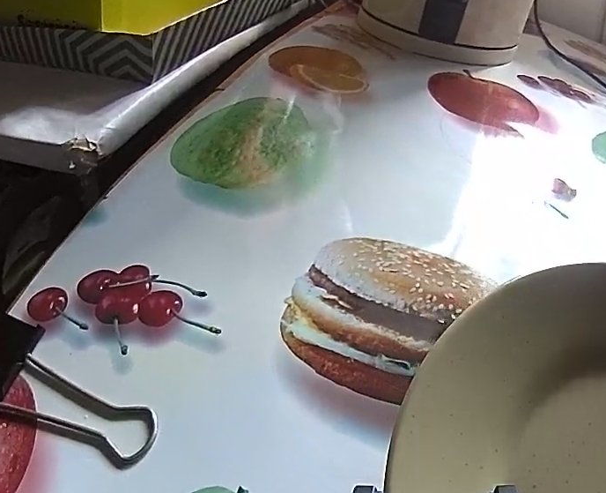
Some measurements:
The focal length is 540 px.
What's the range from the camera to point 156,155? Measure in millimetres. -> Roughly 286 millimetres from the viewpoint.
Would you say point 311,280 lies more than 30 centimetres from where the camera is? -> Nope
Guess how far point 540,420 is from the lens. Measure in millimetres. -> Somewhere near 126 millimetres.
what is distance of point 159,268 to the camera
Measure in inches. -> Maybe 9.0 inches.
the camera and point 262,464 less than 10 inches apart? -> Yep
